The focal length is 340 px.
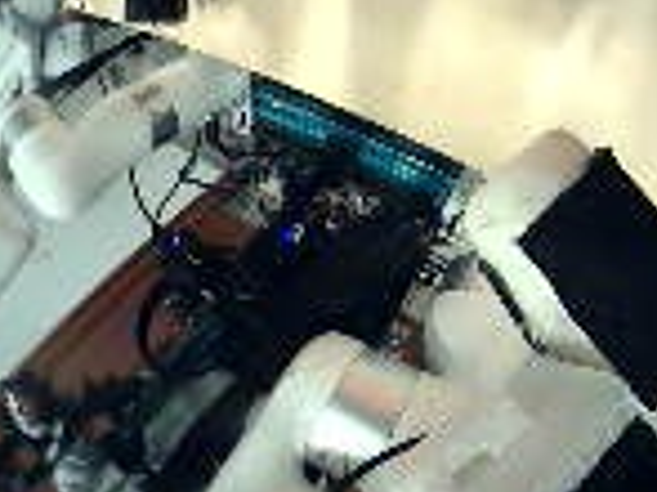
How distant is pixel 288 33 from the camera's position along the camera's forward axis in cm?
30.5

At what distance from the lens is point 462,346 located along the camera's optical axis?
0.231m

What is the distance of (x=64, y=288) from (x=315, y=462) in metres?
1.789

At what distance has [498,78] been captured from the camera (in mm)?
233

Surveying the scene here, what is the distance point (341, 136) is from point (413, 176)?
11.2 centimetres

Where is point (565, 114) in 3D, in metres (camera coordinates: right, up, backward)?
(0.194, 0.100, -0.223)

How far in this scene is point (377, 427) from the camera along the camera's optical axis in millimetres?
200

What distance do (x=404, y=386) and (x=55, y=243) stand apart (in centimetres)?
199.2

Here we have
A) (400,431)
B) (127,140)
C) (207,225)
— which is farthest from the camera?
(207,225)

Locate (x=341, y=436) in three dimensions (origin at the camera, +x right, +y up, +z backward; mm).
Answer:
(8, -121, -203)

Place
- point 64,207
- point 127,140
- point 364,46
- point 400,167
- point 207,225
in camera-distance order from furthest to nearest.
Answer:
point 207,225 → point 400,167 → point 127,140 → point 64,207 → point 364,46

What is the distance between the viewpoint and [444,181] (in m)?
0.391

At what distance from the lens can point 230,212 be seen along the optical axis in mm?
1842

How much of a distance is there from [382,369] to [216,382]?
0.544 metres

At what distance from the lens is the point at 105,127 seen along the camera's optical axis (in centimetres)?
32.6

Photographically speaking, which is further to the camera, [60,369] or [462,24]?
[60,369]

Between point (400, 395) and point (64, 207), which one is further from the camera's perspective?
point (64, 207)

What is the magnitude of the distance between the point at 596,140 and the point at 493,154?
94mm

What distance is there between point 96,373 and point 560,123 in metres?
1.805

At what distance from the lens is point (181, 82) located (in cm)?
38.5

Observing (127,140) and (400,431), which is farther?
(127,140)

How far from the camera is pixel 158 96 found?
36.7cm

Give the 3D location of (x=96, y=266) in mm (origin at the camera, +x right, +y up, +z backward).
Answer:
(-1186, -144, -1534)
